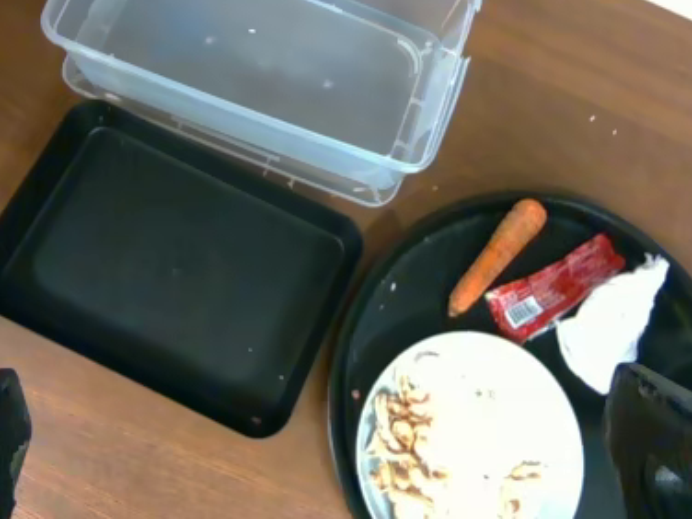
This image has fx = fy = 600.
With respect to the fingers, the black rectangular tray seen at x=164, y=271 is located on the left.
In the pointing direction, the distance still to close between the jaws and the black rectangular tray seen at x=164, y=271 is 13.8in.
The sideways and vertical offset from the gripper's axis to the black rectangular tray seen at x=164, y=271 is 5.3in to the left and 8.3in down.
